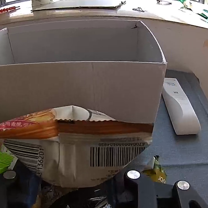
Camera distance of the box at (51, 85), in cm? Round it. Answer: 15
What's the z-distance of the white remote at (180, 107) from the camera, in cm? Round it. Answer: 26
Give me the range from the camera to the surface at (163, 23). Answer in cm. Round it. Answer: 34
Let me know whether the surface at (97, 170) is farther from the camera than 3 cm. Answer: yes
